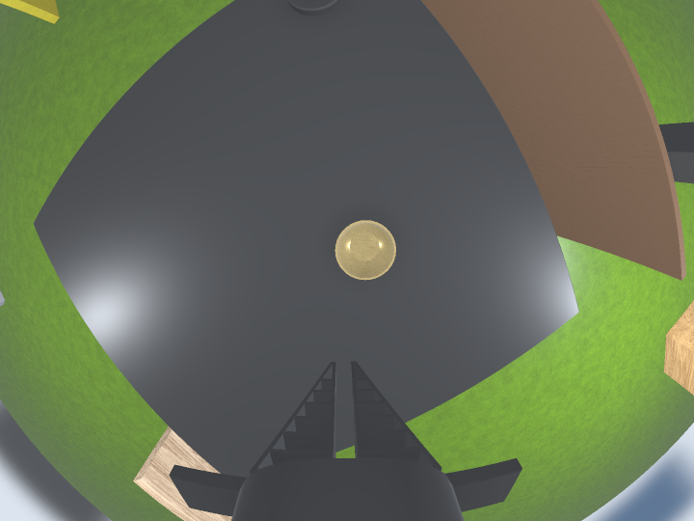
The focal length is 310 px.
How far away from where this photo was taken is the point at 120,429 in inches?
58.85

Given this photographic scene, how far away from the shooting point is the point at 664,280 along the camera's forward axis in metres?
1.21

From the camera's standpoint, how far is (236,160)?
0.43 metres

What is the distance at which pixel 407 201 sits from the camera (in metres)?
0.45

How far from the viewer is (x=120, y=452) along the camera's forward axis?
157.1 cm

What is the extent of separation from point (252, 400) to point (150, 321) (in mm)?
253

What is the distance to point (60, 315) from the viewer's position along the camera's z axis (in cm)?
128.6

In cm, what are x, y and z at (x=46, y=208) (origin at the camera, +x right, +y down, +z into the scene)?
(-67.5, -11.6, 44.7)

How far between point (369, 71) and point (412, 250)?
28.4cm

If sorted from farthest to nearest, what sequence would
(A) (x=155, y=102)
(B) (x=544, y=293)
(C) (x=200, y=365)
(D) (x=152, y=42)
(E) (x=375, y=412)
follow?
(D) (x=152, y=42) > (C) (x=200, y=365) > (B) (x=544, y=293) > (A) (x=155, y=102) > (E) (x=375, y=412)

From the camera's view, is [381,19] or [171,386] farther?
[171,386]

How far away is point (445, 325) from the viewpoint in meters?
0.50

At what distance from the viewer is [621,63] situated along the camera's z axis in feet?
0.87

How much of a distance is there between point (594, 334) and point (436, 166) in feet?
5.25

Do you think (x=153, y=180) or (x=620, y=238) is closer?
(x=153, y=180)

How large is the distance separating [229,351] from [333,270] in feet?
0.81

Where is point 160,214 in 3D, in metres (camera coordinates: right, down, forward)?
(-0.319, -0.078, 0.454)
